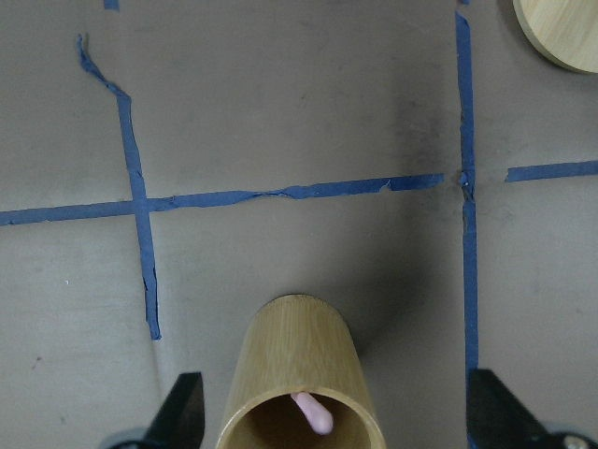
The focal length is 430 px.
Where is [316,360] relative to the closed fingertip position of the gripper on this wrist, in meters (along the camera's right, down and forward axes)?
(-0.005, 0.011, 0.062)

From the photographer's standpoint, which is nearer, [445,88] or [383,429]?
[445,88]

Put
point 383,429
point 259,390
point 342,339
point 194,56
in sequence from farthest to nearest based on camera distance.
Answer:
point 383,429, point 194,56, point 342,339, point 259,390

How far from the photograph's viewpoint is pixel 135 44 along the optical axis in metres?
0.291

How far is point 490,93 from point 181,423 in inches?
11.16

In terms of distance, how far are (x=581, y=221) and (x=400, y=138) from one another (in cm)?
14.8

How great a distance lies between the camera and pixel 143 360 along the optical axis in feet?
1.073

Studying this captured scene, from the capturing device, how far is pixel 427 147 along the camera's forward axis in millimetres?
305

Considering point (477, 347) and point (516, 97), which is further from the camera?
point (477, 347)

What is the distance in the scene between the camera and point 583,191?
31.2 centimetres

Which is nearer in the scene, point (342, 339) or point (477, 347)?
point (342, 339)

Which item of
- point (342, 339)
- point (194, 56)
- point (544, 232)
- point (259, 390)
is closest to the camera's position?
point (259, 390)

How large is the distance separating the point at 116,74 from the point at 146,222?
10.3 centimetres

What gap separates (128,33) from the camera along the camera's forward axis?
29.0cm

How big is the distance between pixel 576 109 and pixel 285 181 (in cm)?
21.1

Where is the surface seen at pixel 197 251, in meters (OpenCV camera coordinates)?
(-0.078, 0.022, 0.314)

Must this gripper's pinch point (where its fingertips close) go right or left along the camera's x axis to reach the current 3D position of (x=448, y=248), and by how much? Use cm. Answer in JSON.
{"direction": "right", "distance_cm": 9.4}

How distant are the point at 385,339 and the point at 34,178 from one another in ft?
0.919

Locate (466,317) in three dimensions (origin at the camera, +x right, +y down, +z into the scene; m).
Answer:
(0.122, 0.072, 0.325)

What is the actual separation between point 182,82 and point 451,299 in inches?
9.78

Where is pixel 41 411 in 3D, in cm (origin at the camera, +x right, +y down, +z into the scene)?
(-20.4, 14.7, 33.2)

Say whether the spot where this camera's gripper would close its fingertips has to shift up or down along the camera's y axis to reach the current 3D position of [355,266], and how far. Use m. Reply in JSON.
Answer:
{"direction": "up", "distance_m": 0.027}

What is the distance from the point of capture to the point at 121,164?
0.304 metres

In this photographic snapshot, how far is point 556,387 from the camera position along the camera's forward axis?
336 mm

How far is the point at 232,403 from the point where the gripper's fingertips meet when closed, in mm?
77

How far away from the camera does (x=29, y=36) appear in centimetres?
28.9

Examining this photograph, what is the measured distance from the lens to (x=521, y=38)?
29.4 cm
